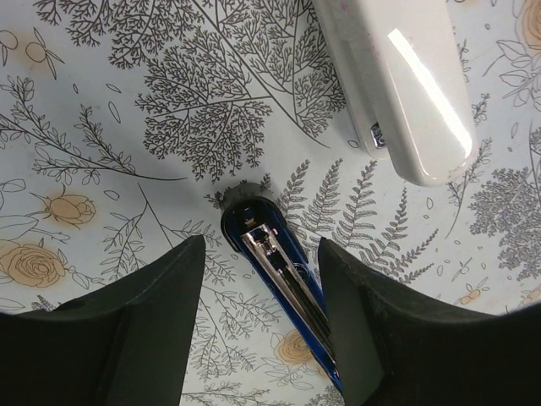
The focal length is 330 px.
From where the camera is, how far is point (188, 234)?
174 mm

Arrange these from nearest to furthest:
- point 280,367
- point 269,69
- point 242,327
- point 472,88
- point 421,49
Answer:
1. point 421,49
2. point 269,69
3. point 472,88
4. point 242,327
5. point 280,367

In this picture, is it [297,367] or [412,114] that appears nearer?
[412,114]

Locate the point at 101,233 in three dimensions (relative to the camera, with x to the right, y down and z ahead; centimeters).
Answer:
(-8.0, 1.3, 16.3)

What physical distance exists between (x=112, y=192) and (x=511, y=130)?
214 mm

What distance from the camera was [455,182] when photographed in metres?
0.19

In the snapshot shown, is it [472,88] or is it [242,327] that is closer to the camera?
[472,88]

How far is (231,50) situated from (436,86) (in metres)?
0.08

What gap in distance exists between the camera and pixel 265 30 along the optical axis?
135 mm

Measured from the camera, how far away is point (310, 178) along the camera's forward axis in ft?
0.56

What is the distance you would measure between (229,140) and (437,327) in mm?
124

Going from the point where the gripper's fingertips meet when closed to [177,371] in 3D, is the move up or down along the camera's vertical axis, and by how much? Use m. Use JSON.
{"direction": "down", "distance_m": 0.035}

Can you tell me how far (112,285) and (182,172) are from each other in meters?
0.08

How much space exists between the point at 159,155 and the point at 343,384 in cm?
11.7

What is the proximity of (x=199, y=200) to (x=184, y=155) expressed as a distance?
0.081 ft

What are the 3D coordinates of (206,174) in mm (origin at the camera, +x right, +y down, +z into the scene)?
(-27, -15, 160)

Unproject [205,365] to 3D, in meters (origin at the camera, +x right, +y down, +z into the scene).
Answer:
(-0.040, 0.109, 0.225)

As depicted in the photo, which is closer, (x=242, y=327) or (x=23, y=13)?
(x=23, y=13)

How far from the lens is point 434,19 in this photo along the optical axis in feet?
0.34

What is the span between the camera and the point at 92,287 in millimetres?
177

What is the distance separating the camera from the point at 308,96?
0.15 metres

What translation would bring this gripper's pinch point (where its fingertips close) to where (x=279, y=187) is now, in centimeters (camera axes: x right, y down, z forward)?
(0.9, -2.8, 2.1)

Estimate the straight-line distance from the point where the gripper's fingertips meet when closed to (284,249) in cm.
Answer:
1.6

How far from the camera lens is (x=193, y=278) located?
0.13m

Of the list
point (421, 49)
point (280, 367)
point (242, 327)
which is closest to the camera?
point (421, 49)

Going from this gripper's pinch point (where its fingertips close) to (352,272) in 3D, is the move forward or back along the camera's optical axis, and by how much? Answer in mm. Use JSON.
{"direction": "back", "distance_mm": 49}

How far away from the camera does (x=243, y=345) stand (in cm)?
22.3
